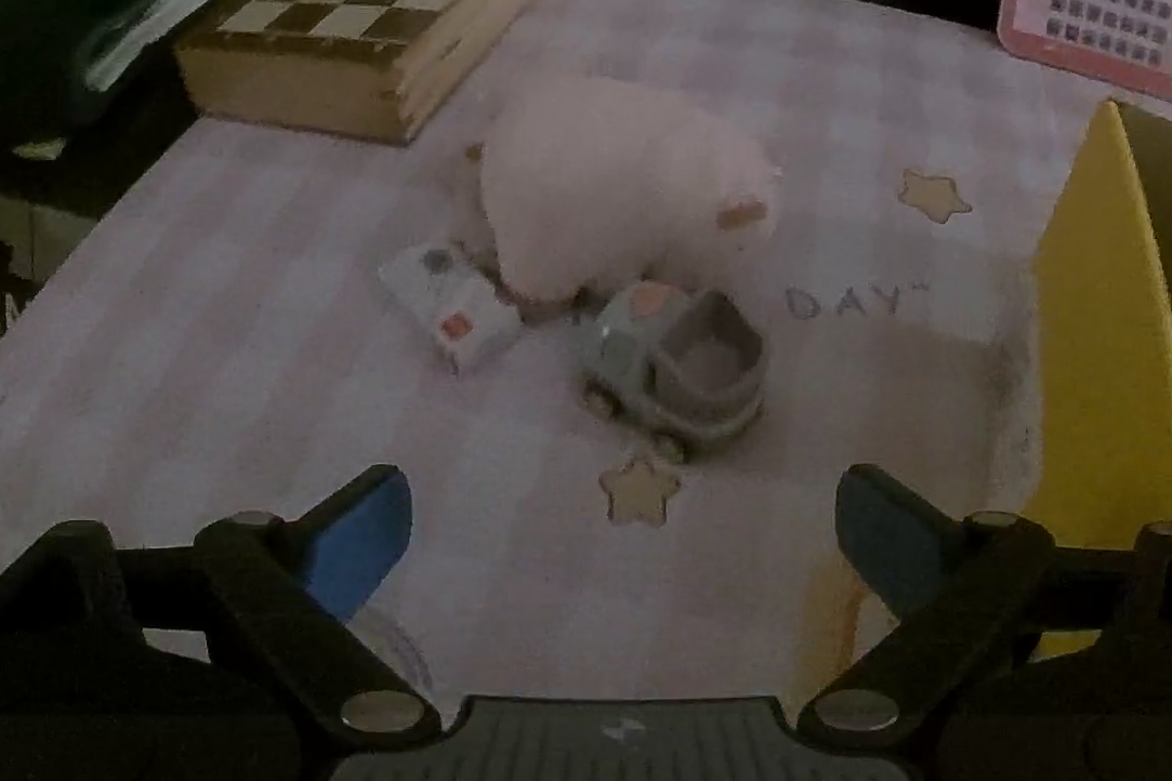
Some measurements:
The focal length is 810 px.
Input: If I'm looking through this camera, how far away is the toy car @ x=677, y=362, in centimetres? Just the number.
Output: 24.6
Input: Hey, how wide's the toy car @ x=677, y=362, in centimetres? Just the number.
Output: 5.8
